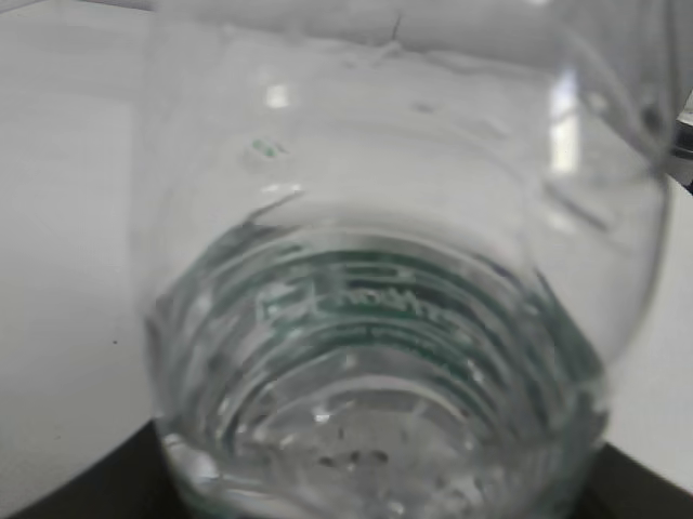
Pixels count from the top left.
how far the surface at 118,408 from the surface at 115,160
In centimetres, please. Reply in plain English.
I'd say 18.1 centimetres.
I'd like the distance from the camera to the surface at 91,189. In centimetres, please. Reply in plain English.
Maybe 27.2 centimetres.
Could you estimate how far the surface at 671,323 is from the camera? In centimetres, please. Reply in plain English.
The surface at 671,323 sits about 23.5 centimetres away.
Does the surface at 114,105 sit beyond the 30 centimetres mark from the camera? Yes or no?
Yes.
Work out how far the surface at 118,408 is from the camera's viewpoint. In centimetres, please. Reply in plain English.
It's 16.5 centimetres away.
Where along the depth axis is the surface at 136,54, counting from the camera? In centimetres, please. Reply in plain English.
Maybe 49.2 centimetres.
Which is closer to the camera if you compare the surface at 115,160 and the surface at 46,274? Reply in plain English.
The surface at 46,274, by the look of it.
